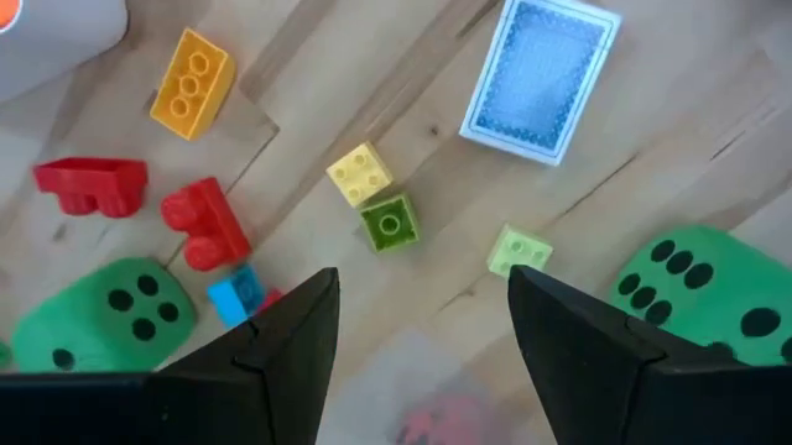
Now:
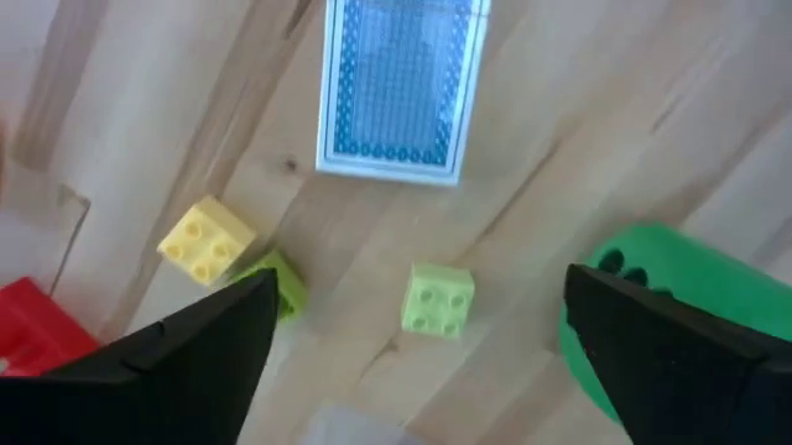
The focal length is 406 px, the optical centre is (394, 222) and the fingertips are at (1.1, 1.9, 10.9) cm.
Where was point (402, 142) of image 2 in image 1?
[527, 126]
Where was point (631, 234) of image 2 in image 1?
[684, 232]
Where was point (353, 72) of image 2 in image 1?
[505, 70]
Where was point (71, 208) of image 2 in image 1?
[263, 131]
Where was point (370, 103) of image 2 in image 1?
[511, 94]
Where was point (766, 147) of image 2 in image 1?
out of view
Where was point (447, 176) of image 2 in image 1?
[553, 157]
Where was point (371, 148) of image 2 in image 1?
[504, 127]
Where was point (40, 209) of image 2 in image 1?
[242, 128]
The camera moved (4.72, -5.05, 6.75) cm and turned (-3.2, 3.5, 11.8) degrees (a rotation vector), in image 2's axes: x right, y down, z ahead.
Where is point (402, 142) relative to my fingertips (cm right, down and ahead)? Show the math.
In image 1: (527, 126)
Lens distortion: small
Without the rotation = (527, 126) rotated by (3.2, -3.5, -11.8) degrees = (478, 81)
Disparity in x = 478 − 402 = 76 px
Pixels from centre = 478 − 394 = 84 px
Depth = (focal length × move right − pixels from centre × move ahead) ÷ disparity = (406 × 4.72 − 84 × 6.75) ÷ 76 = (1916.32 − 567) ÷ 76 = 1349.32 ÷ 76 = 17.8 cm
Right of the camera = (x − centre x) × depth ÷ focal length = (402 − 394) × 17.8 ÷ 406 = 0.4 cm
Down from the camera = (y − centre y) × depth ÷ focal length = (142 − 222) × 17.8 ÷ 406 = -3.5 cm
From the fingertips = (right, down, depth) − fingertips = (0.4, -3.5, 17.8) − (1.1, 1.9, 10.9) = (-0.7, -5.4, 6.9) cm
Between the fingers? no
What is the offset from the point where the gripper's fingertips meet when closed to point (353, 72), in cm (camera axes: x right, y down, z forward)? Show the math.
In image 1: (505, 70)
Lens distortion: small
Without the rotation = (505, 70) rotated by (3.2, -3.5, -11.8) degrees = (445, 28)
Disparity in x = 445 − 353 = 92 px
Pixels from centre = 445 − 394 = 51 px
Depth = (focal length × move right − pixels from centre × move ahead) ÷ disparity = (406 × 4.72 − 51 × 6.75) ÷ 92 = (1916.32 − 344.25) ÷ 92 = 1572.07 ÷ 92 = 17.1 cm
Right of the camera = (x − centre x) × depth ÷ focal length = (353 − 394) × 17.1 ÷ 406 = -1.7 cm
Down from the camera = (y − centre y) × depth ÷ focal length = (72 − 222) × 17.1 ÷ 406 = -6.3 cm
From the fingertips = (right, down, depth) − fingertips = (-1.7, -6.3, 17.1) − (1.1, 1.9, 10.9) = (-2.8, -8.2, 6.2) cm
Between the fingers? no
